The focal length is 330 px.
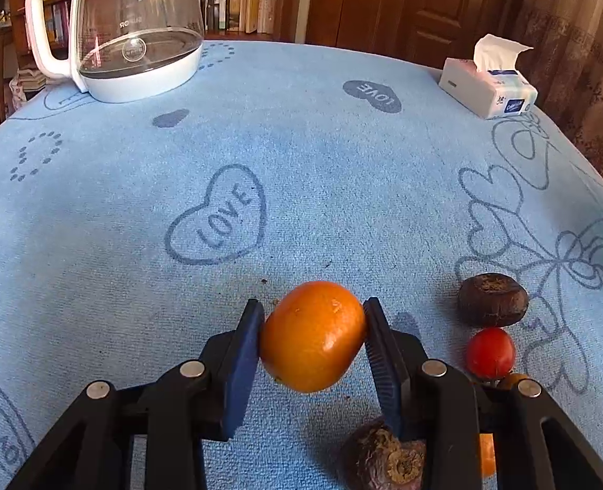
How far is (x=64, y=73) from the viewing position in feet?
0.819

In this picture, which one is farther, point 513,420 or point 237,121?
point 237,121

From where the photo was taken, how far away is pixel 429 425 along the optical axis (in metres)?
0.066

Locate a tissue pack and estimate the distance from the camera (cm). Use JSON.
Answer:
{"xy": [487, 85], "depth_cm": 30.9}

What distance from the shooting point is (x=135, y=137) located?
0.753ft

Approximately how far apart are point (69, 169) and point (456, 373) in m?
0.268

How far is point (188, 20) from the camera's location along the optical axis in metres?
0.268

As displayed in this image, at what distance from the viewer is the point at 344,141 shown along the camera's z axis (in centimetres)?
25.4

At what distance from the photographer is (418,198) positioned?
0.729 ft

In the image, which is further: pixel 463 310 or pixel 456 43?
pixel 456 43

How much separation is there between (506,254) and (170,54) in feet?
1.136

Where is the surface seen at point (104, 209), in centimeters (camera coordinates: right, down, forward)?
(-12.8, -2.1, 18.2)

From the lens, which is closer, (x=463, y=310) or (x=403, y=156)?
(x=463, y=310)

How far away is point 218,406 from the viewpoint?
7.2 cm

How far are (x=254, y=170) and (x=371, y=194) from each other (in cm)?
8.3

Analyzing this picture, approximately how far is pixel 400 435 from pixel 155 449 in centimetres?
5.6

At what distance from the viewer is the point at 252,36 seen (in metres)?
0.988

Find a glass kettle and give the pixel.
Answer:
(137,12)

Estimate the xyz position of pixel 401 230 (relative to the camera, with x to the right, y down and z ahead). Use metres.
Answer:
(0.064, -0.009, 0.201)
